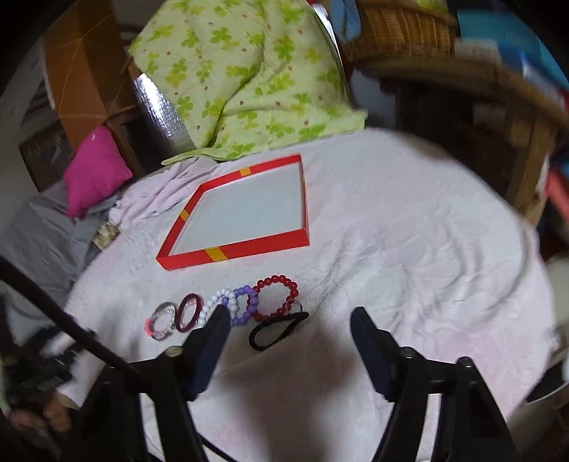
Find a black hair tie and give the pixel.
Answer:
(275, 331)

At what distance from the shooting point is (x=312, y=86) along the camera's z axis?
69.9 centimetres

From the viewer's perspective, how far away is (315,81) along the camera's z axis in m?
0.69

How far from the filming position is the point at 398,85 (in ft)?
2.32

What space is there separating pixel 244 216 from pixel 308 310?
0.23 metres

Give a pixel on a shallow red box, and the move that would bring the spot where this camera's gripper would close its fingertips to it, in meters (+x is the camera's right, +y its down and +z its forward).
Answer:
(249, 247), offset (-0.054, -0.041, 0.167)

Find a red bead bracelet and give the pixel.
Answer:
(277, 296)

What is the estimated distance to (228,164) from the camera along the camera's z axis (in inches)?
26.47

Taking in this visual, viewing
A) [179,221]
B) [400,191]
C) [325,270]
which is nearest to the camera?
[325,270]

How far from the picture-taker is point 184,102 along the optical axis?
29.93 inches

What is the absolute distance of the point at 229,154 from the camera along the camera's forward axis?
718mm

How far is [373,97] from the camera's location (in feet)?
2.65

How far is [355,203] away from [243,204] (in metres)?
0.21

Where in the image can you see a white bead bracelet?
[219,300]

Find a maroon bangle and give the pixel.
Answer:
[189,312]

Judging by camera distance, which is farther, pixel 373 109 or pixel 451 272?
pixel 373 109

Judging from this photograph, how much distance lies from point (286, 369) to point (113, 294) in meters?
0.42

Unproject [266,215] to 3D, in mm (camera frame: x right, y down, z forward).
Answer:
(-37, -60, 370)

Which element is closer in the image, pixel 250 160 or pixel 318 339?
pixel 318 339

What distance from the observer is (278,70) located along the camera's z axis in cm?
69.5

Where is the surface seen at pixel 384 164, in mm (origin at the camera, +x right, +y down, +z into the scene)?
(207, -185, 411)

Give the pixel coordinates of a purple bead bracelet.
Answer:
[249, 305]

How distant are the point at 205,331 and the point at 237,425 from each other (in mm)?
158
